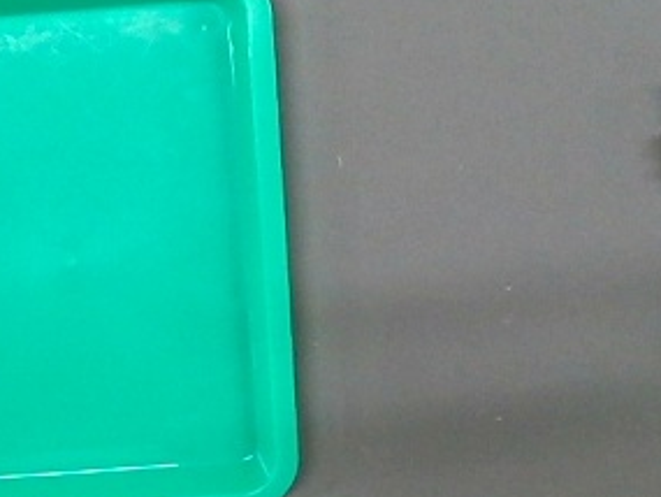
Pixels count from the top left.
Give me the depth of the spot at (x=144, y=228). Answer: That's 54.2 cm.
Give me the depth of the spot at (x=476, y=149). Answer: That's 55.6 cm.
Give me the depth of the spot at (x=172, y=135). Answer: That's 53.5 cm.
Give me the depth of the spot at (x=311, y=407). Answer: That's 57.3 cm.
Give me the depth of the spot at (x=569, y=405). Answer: That's 59.0 cm.
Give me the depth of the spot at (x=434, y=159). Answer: That's 55.4 cm.
